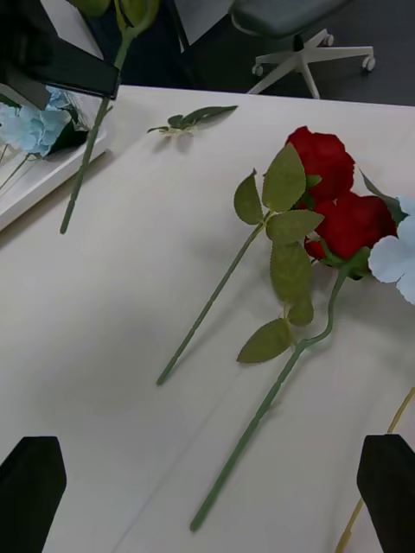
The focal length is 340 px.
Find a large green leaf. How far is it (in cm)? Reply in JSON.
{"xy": [285, 179], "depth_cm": 34.2}
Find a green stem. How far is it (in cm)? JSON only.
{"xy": [264, 408], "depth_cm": 28.2}
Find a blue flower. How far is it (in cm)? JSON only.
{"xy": [389, 257], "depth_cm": 23.7}
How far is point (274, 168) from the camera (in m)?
0.348
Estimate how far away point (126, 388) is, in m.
0.343
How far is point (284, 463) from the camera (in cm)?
26.0
